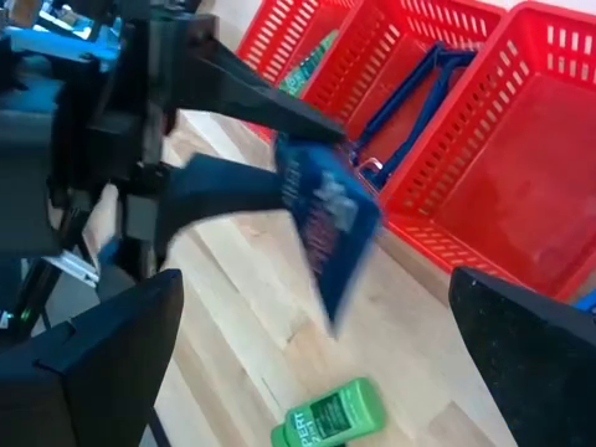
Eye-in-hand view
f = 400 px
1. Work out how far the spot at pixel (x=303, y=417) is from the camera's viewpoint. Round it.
31 cm.
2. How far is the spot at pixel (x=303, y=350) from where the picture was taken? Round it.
35 cm.
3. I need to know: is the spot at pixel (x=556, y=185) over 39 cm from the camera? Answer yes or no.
No.
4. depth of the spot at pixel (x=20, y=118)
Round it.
10 cm.
